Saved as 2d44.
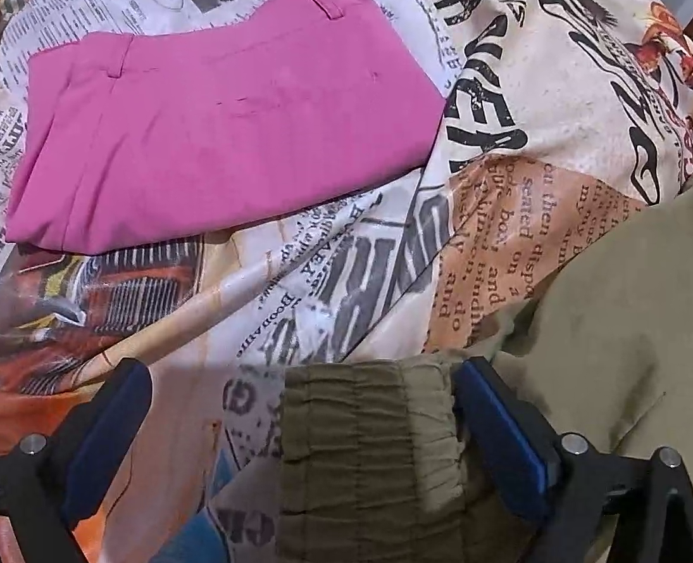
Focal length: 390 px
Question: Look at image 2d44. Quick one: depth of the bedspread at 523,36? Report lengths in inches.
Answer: around 7.6 in

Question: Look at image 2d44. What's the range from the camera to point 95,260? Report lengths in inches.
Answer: around 6.6 in

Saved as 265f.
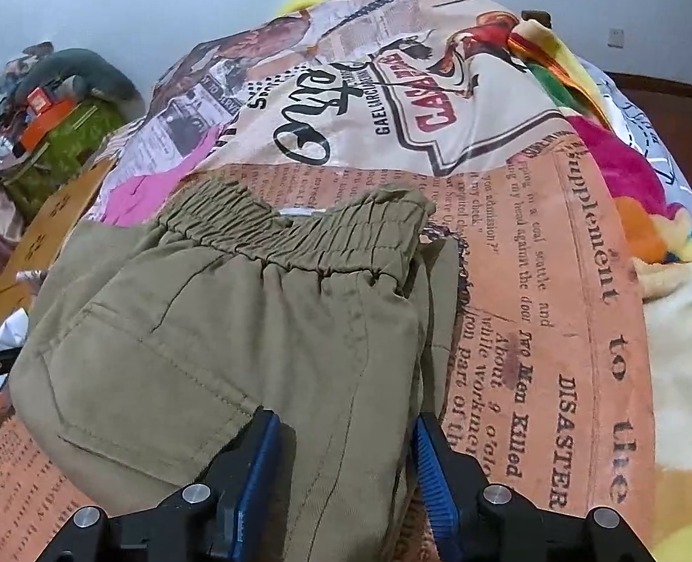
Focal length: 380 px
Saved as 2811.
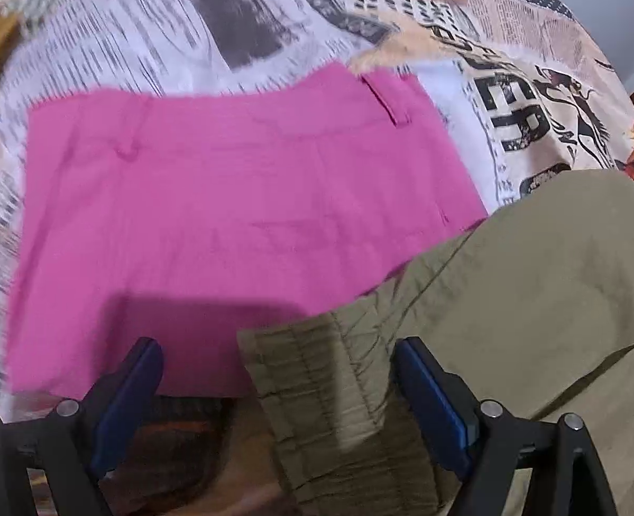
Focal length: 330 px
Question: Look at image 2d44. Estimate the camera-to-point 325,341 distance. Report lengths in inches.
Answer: around 6.0 in

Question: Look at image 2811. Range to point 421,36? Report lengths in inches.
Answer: around 8.6 in

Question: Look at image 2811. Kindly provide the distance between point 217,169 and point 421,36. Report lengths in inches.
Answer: around 8.3 in

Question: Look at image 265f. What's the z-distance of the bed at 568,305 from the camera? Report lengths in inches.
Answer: around 7.2 in

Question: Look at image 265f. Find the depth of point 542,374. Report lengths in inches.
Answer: around 6.2 in

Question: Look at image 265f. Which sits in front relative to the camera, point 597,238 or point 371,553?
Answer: point 371,553

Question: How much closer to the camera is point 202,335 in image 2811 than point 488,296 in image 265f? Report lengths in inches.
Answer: 3.0 in

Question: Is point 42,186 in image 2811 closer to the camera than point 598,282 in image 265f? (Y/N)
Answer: Y

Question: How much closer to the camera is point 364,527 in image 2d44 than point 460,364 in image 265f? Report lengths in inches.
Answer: 2.9 in

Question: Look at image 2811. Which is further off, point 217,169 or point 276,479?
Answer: point 217,169

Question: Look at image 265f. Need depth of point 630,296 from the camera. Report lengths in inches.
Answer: around 6.2 in

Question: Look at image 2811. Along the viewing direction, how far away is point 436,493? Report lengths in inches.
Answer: around 3.2 in

